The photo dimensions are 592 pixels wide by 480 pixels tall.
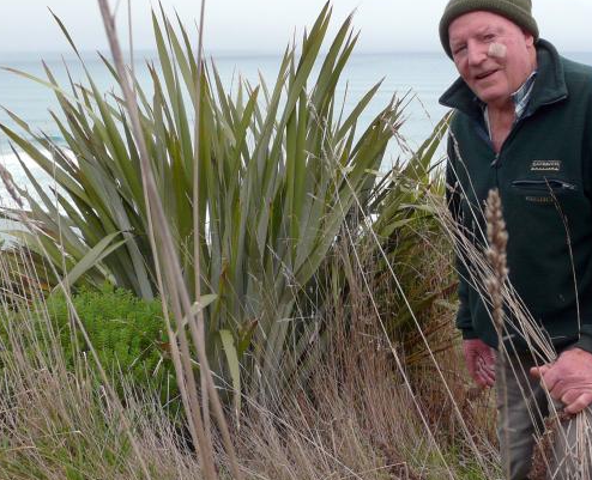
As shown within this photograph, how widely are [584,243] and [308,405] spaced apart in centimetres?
168

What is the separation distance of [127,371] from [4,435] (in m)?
0.53

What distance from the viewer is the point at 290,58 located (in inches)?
172

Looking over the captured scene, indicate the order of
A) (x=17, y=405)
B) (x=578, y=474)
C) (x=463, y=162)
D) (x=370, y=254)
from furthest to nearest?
(x=370, y=254) → (x=17, y=405) → (x=463, y=162) → (x=578, y=474)

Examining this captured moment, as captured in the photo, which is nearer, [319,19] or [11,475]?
[11,475]

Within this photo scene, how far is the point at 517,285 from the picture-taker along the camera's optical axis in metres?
2.64

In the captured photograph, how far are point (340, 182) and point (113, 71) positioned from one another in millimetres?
1302

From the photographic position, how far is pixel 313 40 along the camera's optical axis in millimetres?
4221

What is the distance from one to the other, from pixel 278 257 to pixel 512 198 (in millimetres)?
1326

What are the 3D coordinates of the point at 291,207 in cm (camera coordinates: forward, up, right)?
(410, 15, -2)

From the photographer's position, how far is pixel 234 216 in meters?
3.96

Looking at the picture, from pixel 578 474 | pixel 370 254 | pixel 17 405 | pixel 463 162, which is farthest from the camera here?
pixel 370 254

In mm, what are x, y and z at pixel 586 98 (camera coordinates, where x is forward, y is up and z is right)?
(2409, 392, 807)

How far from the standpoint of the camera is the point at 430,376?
4.41 m

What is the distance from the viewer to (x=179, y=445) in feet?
11.8

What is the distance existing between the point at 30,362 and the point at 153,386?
492 millimetres

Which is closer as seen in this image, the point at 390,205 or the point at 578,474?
the point at 578,474

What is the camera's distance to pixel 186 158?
4.13 metres

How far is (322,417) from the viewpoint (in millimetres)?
3841

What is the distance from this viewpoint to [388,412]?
3733 millimetres

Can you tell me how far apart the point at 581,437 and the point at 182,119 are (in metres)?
2.63

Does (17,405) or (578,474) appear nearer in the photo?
(578,474)

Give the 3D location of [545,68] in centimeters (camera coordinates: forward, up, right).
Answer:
(250, 49, 72)
